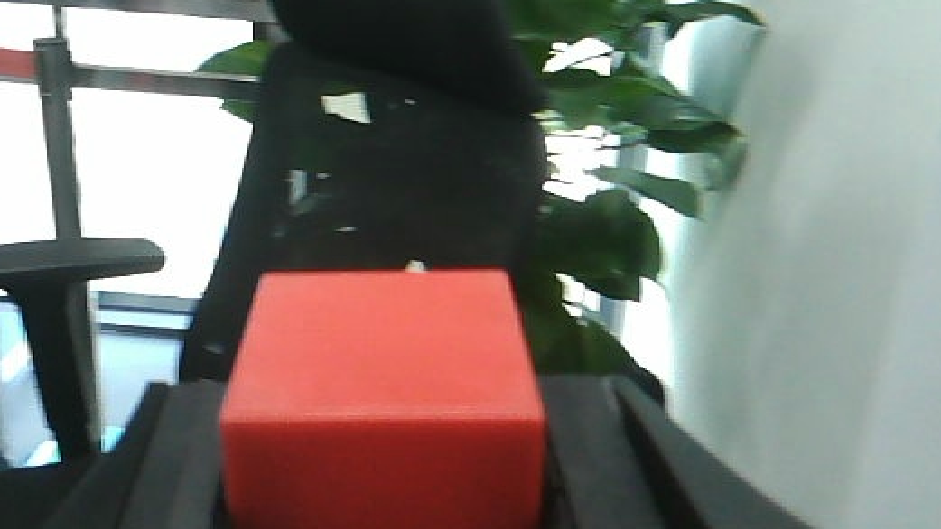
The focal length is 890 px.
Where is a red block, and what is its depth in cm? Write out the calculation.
Position in the image: (381, 419)
Edge pixels: (224, 464), (542, 464)
Apparent size = 542 - 224 = 318 px
Physical size ≈ 3.0 cm
Distance from the camera = focal length · physical size / apparent size = 890 · 3.0 / 318 = 8.4 cm
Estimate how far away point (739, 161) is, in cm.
134.0
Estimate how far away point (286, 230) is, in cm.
94.9
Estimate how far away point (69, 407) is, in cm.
104.8
